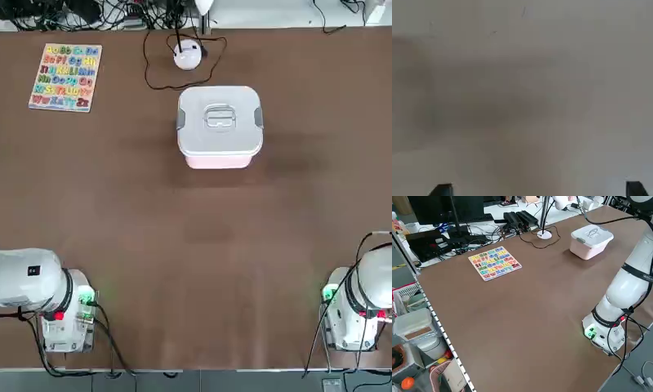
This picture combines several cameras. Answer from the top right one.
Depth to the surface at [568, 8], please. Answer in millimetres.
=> 573
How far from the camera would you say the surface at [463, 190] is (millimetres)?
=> 721
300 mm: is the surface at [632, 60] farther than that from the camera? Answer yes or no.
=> Yes.
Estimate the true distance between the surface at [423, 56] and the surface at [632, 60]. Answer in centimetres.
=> 44
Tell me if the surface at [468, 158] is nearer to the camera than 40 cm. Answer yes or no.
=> No.
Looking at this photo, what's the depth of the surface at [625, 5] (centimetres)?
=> 56
